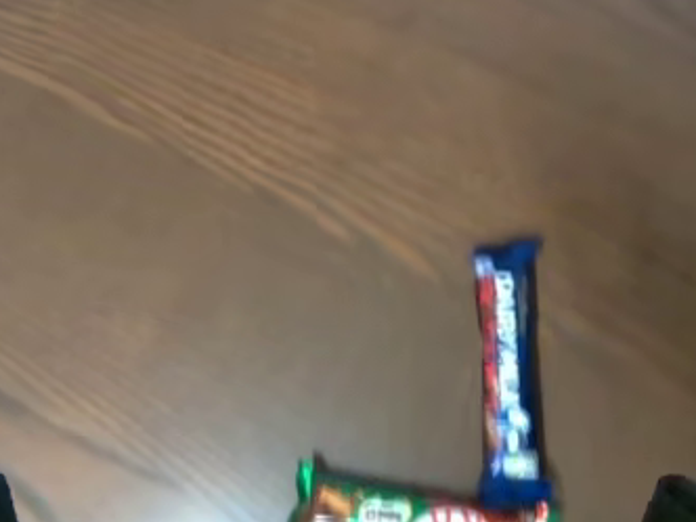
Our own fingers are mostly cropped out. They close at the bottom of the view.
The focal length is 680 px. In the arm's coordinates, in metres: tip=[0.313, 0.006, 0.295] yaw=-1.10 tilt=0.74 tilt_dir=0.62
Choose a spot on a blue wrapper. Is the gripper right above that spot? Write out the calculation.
Blue wrapper: at (514, 483)
Where the gripper would land: (387, 475)
Error right in the picture ~ 0.068 m
Error up in the picture ~ -0.002 m
Picture right, in the arm's axes = (cos(yaw), sin(yaw)) = (cos(-1.10), sin(-1.10)) = (0.454, -0.891)
Picture up, in the arm's axes = (-sin(yaw), cos(yaw)) = (0.891, 0.454)
Move = error right * picture right + error up * picture up = 0.068 * (0.454, -0.891) + (-0.002) * (0.891, 0.454) = (0.029, -0.061) m
Target = tip + move = (0.313, 0.006) + (0.029, -0.061) = (0.342, -0.055) m
Distance to move = sqrt(0.029**2 + (-0.061)**2) = 0.068 m
Lined up (within 0.02 m)? 0.068 >= 0.02, so no
